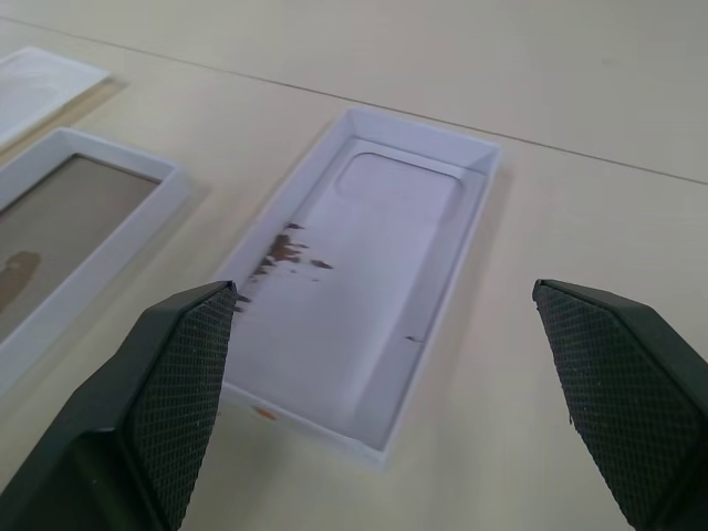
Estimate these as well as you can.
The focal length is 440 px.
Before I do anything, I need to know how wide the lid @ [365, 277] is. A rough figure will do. 10 cm
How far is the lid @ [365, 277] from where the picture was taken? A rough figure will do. 22 cm
